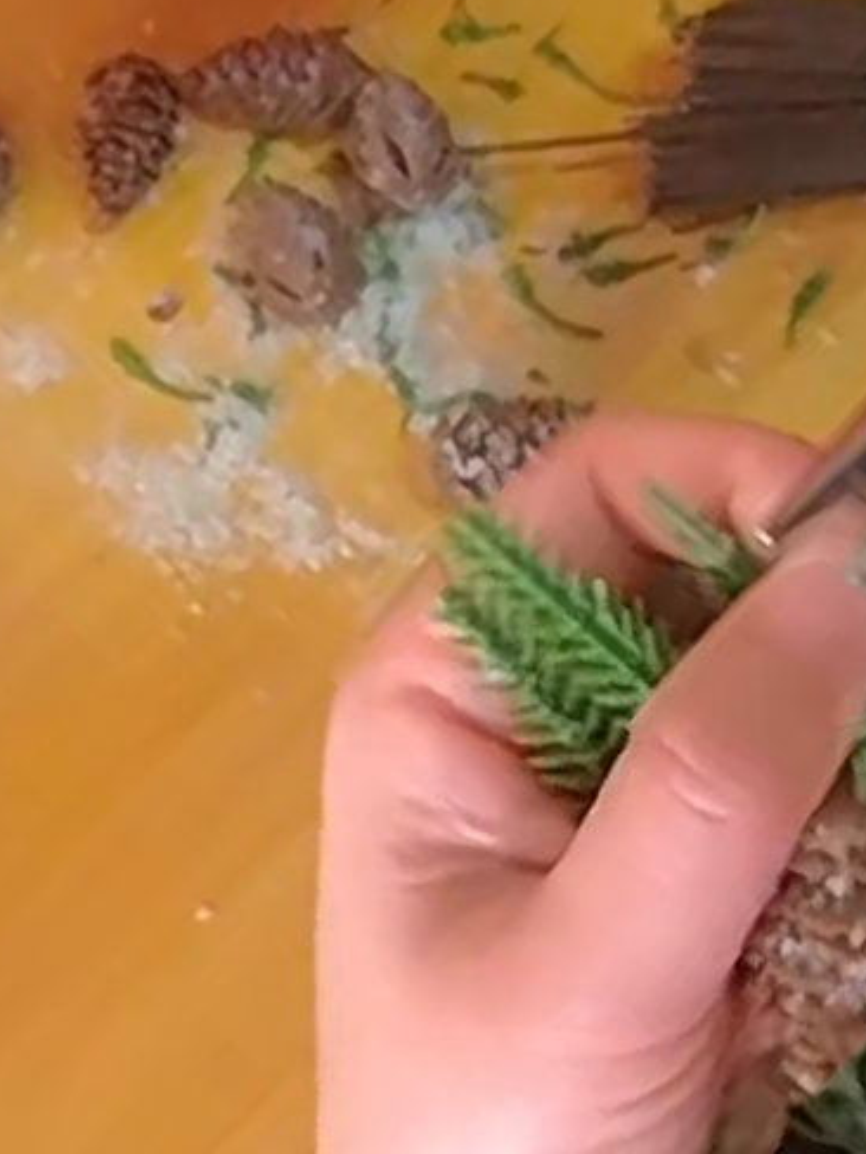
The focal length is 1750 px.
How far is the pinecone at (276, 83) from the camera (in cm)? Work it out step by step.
Opposite edges: (179, 80), (364, 84)
True span ≈ 4.0 cm
Apparent span = √((364 − 179)² + (84 − 80)²) = 185 px
Depth = focal length × true span / apparent span = 1750 × 4.0 / 185 = 37.8 cm
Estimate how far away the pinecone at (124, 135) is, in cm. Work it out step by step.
Opposite edges: (141, 55), (114, 217)
True span ≈ 3.6 cm
Apparent span = √((141 − 114)² + (217 − 55)²) = 164 px
Depth = focal length × true span / apparent span = 1750 × 3.6 / 164 = 38.4 cm
